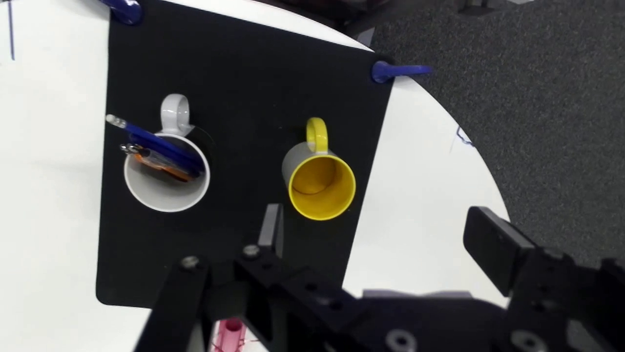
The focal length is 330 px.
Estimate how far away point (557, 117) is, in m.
1.38
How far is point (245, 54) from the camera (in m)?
0.44
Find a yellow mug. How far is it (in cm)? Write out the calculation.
Location: (320, 179)
Edge pixels: (297, 144), (338, 215)
Size in pixels = √((338 − 297)² + (215 − 144)²) = 82 px
True size ≈ 11.3 cm
Depth = focal length × true size / size in pixels = 330 × 11.3 / 82 = 45.5 cm
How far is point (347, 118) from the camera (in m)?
0.48
